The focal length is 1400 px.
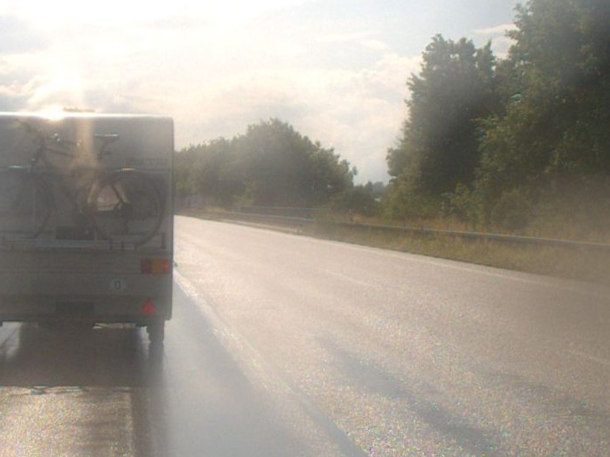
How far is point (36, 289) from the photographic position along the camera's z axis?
13.4m

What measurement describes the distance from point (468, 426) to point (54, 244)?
4687 mm

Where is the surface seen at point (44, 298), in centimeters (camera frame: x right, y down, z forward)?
(-251, 65, 1340)

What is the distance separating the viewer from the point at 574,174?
1765 inches

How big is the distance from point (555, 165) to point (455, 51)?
58.3 feet

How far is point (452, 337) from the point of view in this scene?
649 inches

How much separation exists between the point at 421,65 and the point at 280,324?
48.9m

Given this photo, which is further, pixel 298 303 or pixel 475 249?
pixel 475 249

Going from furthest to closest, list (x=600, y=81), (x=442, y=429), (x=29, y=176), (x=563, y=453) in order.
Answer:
(x=600, y=81), (x=29, y=176), (x=442, y=429), (x=563, y=453)

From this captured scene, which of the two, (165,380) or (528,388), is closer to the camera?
(528,388)

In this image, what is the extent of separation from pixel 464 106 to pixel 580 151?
59.6ft

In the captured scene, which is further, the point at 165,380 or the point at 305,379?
the point at 165,380

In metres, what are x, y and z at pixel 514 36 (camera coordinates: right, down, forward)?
(6.30, -5.56, 43.32)

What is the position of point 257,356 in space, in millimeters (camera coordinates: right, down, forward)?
(-486, 1227, 14143)

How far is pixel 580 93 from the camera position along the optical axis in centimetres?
4265

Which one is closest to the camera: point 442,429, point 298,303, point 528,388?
point 442,429

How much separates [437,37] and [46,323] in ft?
173

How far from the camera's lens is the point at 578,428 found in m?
10.1

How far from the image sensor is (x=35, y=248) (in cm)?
1299

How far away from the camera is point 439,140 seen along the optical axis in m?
62.9

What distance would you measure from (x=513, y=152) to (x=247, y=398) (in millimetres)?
41306

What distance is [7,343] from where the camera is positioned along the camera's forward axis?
13365mm

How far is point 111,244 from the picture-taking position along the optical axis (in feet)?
42.8
